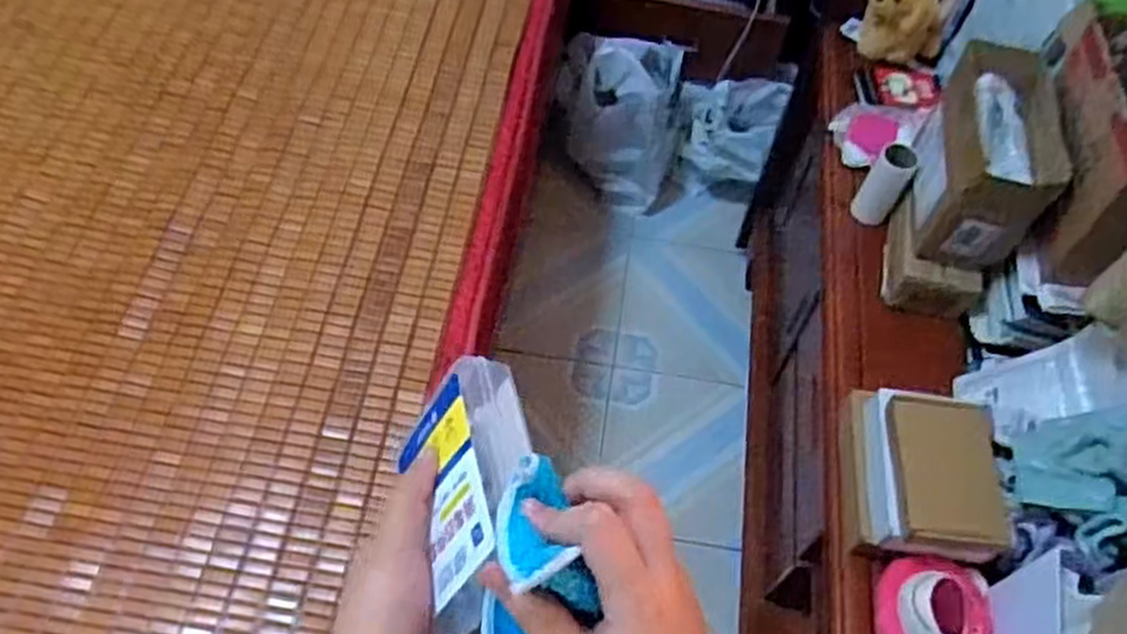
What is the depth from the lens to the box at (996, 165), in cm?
94.9
